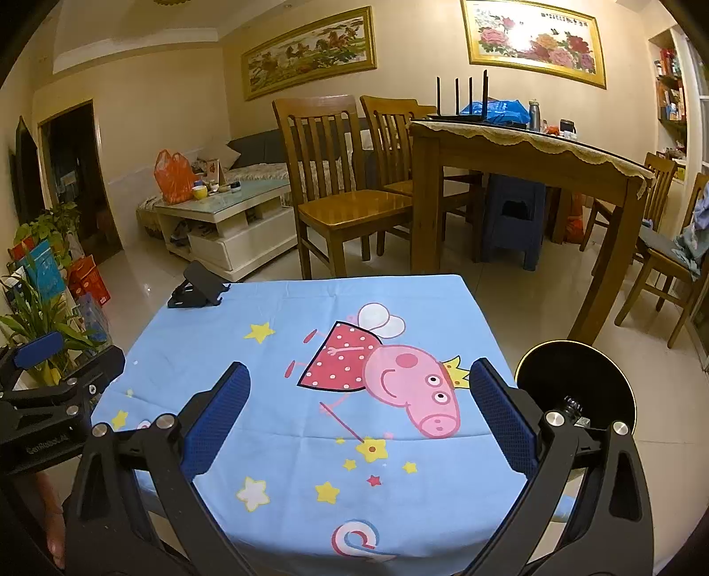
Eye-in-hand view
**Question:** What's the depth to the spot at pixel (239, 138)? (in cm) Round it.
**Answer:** Around 299 centimeters.

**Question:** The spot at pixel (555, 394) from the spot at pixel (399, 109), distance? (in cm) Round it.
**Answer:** Around 151 centimeters.

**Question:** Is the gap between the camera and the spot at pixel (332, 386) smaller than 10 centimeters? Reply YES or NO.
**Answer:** NO.

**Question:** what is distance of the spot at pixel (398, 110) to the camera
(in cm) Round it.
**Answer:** Around 130 centimeters.

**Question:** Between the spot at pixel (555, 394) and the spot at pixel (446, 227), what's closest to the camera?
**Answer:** The spot at pixel (555, 394).

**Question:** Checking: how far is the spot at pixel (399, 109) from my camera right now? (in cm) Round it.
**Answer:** Around 130 centimeters.

